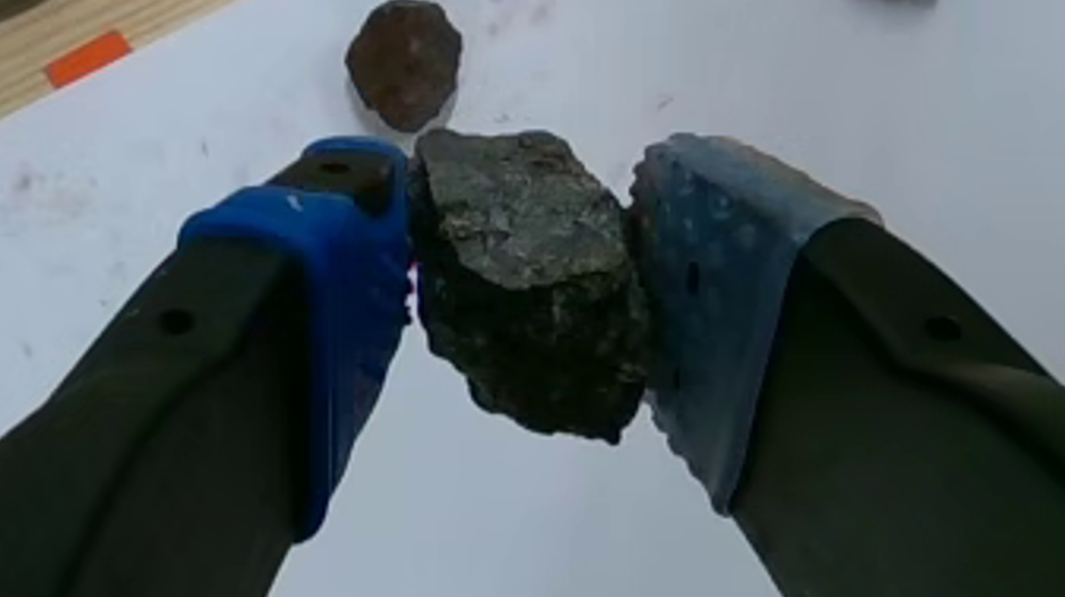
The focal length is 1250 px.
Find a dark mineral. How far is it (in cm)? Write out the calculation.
Position in the image: (535, 311)
Opposite edges: (530, 134), (530, 428)
Apparent span = 428 - 134 = 294 px
Actual span ≈ 3.1 cm
Depth = focal length × actual span / apparent span = 1250 × 3.1 / 294 = 13.2 cm
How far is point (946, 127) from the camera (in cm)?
28.2
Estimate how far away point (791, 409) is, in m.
0.110
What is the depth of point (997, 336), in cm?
9.9
